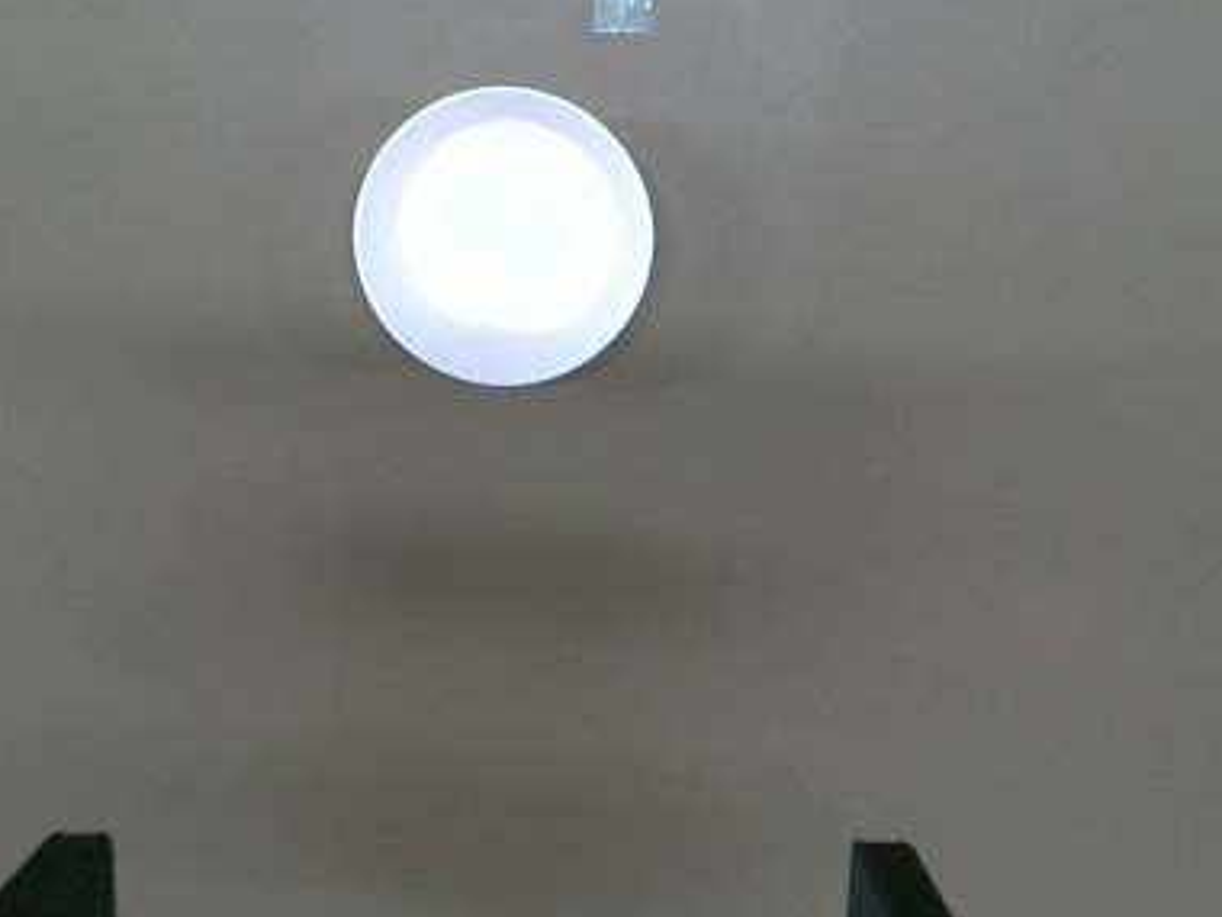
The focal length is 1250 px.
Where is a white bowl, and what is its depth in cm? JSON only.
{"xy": [503, 204], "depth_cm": 53.2}
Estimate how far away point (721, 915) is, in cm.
60.8
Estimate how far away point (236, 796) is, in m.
0.599
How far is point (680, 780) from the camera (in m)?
0.593
